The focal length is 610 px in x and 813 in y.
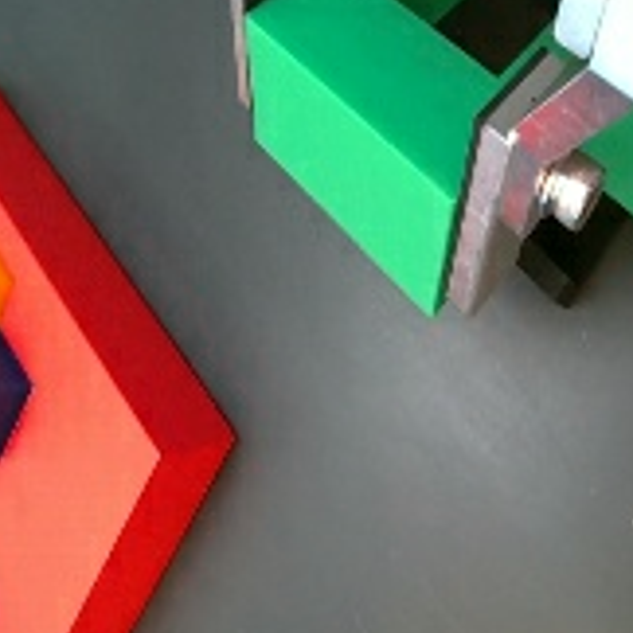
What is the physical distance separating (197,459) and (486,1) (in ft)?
0.570

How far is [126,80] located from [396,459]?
0.196 metres

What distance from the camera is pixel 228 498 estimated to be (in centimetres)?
27.6

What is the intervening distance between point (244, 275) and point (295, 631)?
0.116 metres

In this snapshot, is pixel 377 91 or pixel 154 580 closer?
pixel 377 91

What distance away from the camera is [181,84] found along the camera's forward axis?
29.4 centimetres

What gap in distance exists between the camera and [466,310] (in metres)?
0.138

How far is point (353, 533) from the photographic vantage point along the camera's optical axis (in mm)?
249

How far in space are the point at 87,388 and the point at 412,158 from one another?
0.164m

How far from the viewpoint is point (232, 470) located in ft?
0.902

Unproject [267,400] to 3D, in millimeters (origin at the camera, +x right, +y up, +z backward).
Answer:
(-21, -27, -268)

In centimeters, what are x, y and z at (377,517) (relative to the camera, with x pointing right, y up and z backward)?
(2.4, -6.0, -24.5)

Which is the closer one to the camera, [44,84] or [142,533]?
[142,533]

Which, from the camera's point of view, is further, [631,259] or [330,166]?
[631,259]

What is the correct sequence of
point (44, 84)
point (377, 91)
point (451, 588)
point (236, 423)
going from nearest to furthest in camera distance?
point (377, 91) → point (451, 588) → point (236, 423) → point (44, 84)

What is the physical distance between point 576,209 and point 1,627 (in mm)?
261

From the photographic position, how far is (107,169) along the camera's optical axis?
1.028 feet

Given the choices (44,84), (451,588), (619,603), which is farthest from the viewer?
(44,84)

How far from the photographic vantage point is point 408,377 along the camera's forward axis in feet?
0.788

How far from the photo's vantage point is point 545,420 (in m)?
0.217

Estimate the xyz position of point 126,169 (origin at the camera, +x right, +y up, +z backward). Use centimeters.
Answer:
(-9.5, 5.5, -30.7)

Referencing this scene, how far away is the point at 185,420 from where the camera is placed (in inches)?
9.92

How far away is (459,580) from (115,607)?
0.146 m
